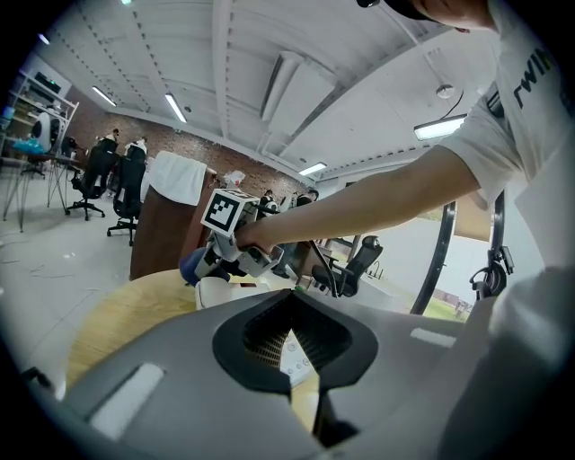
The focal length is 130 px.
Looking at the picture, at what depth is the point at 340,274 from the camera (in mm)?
1399

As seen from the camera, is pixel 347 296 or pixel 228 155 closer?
pixel 347 296

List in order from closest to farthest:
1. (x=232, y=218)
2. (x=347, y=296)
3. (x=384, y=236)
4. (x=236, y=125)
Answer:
1. (x=232, y=218)
2. (x=347, y=296)
3. (x=384, y=236)
4. (x=236, y=125)

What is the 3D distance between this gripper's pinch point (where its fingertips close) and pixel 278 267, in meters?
2.11

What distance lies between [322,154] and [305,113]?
1.64 m

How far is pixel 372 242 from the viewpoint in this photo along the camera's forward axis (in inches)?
55.35

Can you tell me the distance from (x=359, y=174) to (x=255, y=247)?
354.4 centimetres

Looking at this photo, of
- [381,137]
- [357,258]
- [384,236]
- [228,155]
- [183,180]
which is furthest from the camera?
[228,155]

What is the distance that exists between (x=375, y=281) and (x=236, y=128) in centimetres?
461.4

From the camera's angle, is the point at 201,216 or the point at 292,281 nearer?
the point at 201,216

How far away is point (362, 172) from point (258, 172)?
294.3 centimetres

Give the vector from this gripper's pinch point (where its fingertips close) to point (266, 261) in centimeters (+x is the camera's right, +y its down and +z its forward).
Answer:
(-4.7, 1.0, 12.1)

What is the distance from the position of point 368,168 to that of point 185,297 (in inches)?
133.56

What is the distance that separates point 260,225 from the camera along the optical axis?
9.05 inches

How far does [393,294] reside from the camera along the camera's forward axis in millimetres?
1324

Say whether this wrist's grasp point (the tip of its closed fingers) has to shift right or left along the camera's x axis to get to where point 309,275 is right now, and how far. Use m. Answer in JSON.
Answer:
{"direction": "right", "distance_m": 0.335}

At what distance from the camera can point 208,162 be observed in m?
3.41

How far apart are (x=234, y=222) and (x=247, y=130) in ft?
12.93

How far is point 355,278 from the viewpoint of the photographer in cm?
132.1

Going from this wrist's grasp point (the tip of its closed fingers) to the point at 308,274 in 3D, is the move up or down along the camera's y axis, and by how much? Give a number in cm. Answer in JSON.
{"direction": "down", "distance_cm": 74.0}

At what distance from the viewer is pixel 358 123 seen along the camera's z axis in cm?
178.1

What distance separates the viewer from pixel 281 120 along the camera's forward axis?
2.02 meters

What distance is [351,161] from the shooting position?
294.3cm

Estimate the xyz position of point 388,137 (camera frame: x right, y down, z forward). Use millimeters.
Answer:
(1703, -1503, 1747)

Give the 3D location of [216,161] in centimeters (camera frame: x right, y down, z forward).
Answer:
(-213.4, -191.0, 348.8)

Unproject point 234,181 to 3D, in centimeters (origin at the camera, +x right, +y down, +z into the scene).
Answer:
(-47.6, -39.3, 110.3)
